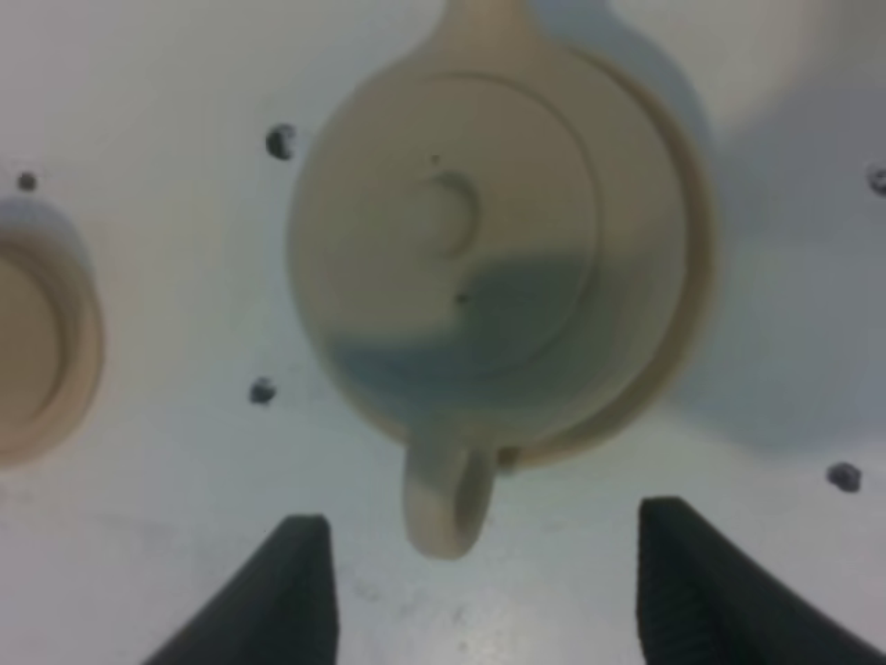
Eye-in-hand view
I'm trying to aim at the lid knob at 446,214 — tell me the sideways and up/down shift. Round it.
left 0 cm, then up 3 cm
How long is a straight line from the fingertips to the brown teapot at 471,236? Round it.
~6 cm
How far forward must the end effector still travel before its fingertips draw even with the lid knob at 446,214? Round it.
~6 cm
